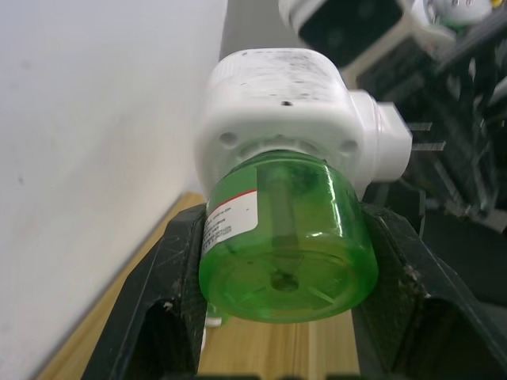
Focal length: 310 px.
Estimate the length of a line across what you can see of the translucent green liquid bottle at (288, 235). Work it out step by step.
True size ≈ 4.6 cm
Opposite edges: (288, 151), (288, 322)
Size in pixels = 322 − 151 = 171 px
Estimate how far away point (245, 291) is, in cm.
7.4
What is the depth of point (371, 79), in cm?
14.8
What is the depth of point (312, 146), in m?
0.088
